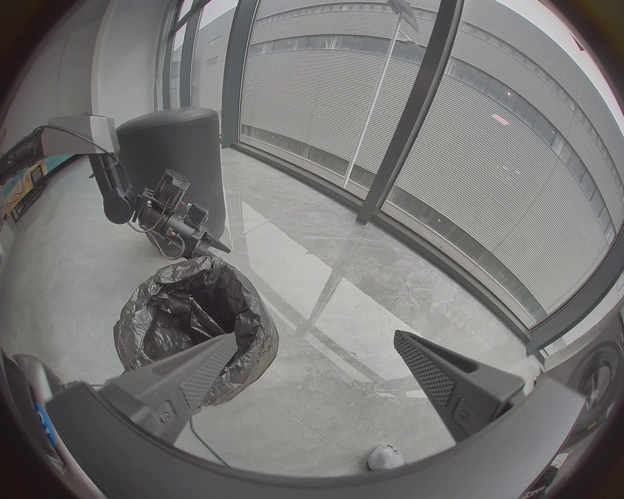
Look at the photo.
* **lens-to-surface at 332,174 distance (cm):** 102
* **camera range to the surface at 420,200 (cm):** 76
* **distance from the surface at 166,208 to the surface at 392,251 (cm):** 86
* **Distance (the surface at 420,200, the surface at 381,335) (cm):** 70
* **the surface at 460,241 range from camera (cm):** 71
* **the surface at 252,177 range from camera (cm):** 103
